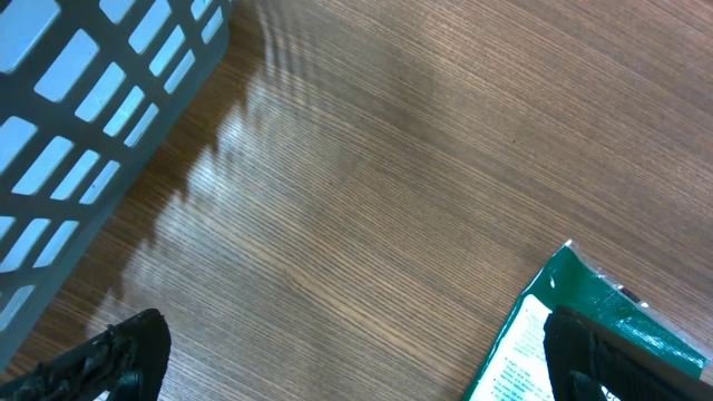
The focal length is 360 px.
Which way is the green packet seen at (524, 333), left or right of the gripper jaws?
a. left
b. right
b. right
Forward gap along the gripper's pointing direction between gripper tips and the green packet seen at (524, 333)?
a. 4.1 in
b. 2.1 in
a. 4.1 in
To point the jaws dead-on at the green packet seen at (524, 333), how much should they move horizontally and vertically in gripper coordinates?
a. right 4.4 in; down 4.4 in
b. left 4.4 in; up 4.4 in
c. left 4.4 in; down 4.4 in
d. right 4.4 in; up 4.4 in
a. right 4.4 in; down 4.4 in
